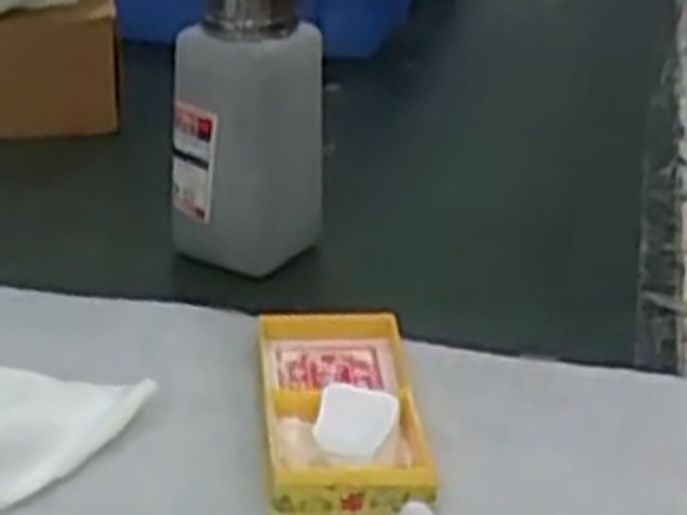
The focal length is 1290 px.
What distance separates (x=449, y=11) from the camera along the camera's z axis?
923mm

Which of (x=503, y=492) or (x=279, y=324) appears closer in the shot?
(x=503, y=492)

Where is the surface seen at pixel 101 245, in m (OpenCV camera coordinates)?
(-0.119, -0.006, 0.625)

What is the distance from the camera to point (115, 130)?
0.705 m

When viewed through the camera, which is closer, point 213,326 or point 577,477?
point 577,477

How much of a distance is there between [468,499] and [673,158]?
1.082 feet

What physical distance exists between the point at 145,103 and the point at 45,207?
0.105 metres

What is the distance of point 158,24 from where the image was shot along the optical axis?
84.3cm

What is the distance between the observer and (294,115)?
1.812ft

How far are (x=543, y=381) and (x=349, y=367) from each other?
2.86 inches

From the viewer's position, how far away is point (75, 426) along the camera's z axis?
0.436 metres

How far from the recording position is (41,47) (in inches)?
26.56

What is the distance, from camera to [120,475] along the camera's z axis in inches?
16.78

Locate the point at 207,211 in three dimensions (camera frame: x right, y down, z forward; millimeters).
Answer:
(-59, -20, 557)

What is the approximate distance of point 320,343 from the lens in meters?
0.494

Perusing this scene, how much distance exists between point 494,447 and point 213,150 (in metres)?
0.174

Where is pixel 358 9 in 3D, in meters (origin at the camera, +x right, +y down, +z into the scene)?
(0.008, -0.150, 0.808)

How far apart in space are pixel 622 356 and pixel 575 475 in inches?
3.18

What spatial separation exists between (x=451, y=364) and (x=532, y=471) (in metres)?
0.067

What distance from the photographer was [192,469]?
0.434 meters
